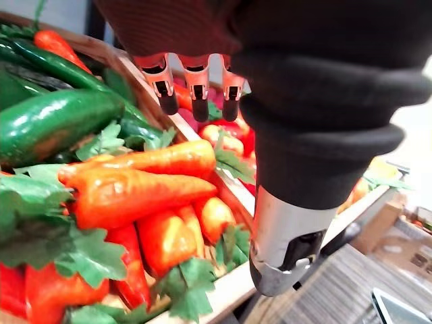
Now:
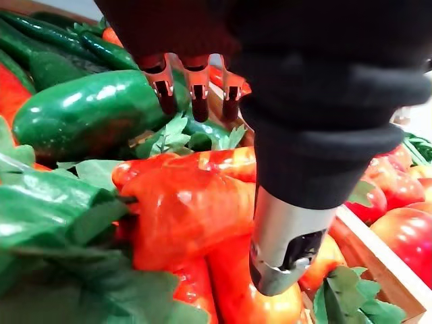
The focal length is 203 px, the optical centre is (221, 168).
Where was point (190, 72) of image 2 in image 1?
on the gripper
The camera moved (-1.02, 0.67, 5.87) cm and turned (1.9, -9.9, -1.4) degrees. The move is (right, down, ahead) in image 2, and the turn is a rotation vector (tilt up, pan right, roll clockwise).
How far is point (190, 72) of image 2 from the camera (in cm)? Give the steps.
Match in image 1: it moves with the camera, so can't triangulate
Estimated depth ≈ 13.5 cm
